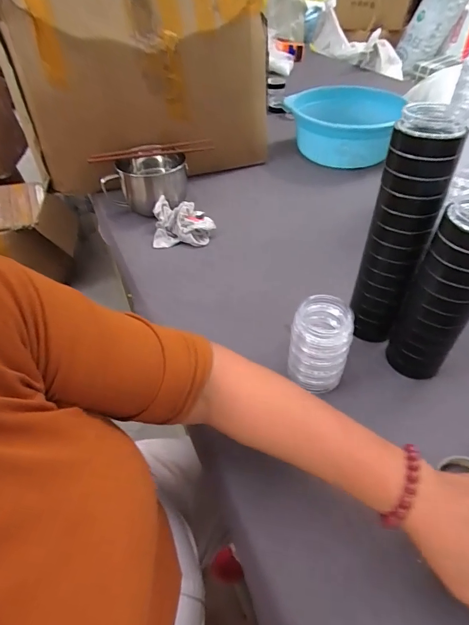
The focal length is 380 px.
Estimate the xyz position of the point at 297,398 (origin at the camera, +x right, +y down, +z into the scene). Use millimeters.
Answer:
(59, 80, 352)

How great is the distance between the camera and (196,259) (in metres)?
0.87

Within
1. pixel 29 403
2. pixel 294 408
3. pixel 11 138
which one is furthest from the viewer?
pixel 11 138

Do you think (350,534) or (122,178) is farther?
(122,178)

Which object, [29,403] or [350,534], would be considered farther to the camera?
[350,534]

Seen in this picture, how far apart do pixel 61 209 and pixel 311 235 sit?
130.5cm

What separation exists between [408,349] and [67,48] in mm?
716

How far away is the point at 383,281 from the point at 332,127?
1.728ft

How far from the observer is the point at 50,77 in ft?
2.23

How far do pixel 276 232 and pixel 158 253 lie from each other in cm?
27.6

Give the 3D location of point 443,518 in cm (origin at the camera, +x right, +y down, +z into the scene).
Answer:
(15.5, 15.3, 28.2)

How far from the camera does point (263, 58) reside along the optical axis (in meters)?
0.80

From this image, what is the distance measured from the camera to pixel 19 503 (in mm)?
212

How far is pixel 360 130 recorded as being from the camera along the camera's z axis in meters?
0.82

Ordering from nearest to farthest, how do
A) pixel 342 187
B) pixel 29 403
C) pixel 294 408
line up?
pixel 29 403
pixel 294 408
pixel 342 187

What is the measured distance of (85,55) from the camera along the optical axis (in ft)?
2.13

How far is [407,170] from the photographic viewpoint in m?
0.38

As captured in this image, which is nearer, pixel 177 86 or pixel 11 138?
pixel 177 86

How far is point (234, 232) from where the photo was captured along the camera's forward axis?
0.88m

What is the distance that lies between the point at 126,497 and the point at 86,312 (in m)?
0.14

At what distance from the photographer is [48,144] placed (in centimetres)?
77.8

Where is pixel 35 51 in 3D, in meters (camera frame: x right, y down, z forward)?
(-0.340, -0.448, 0.651)

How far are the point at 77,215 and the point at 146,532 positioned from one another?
5.680ft
